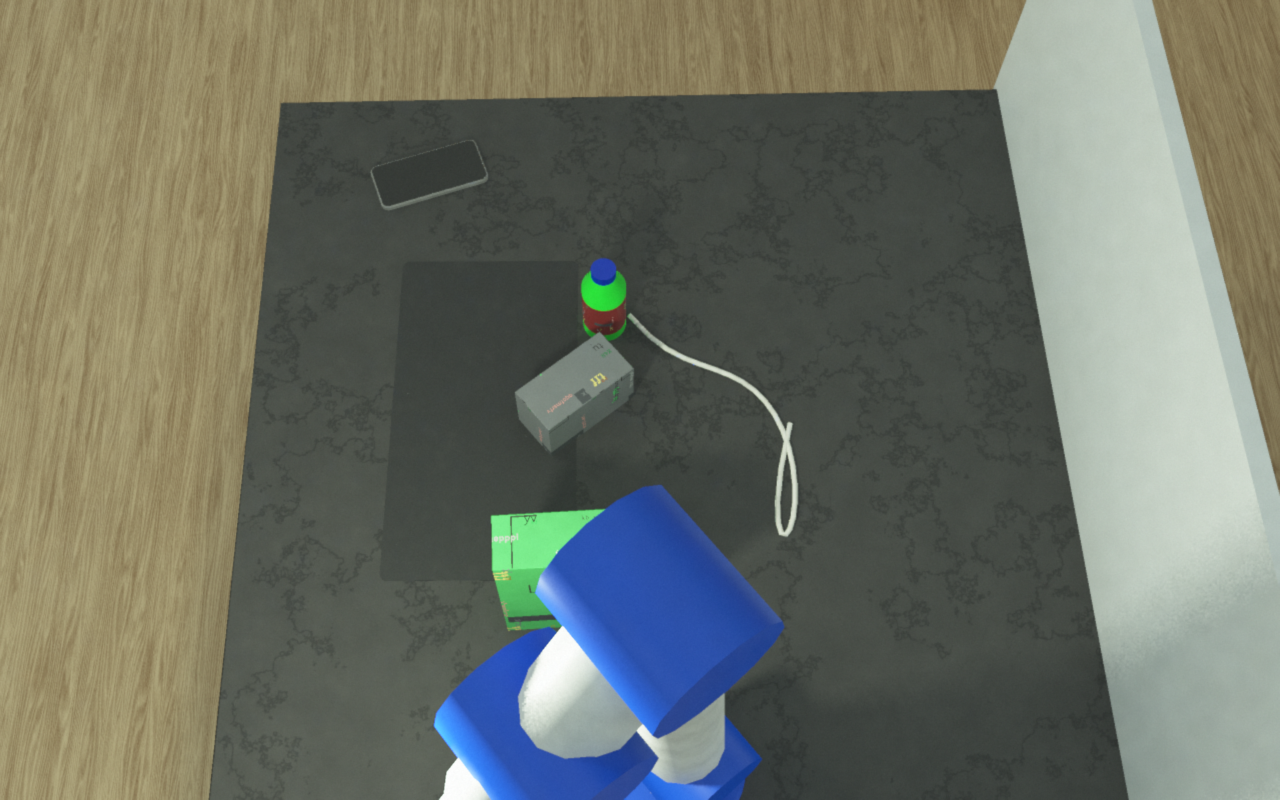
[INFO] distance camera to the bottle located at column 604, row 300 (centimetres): 163
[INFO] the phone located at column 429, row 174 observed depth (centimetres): 181
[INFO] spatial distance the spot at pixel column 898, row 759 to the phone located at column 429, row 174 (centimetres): 94
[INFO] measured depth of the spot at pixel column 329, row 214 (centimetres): 179
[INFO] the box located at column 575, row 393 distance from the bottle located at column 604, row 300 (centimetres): 12
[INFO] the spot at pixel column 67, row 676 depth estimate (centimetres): 220
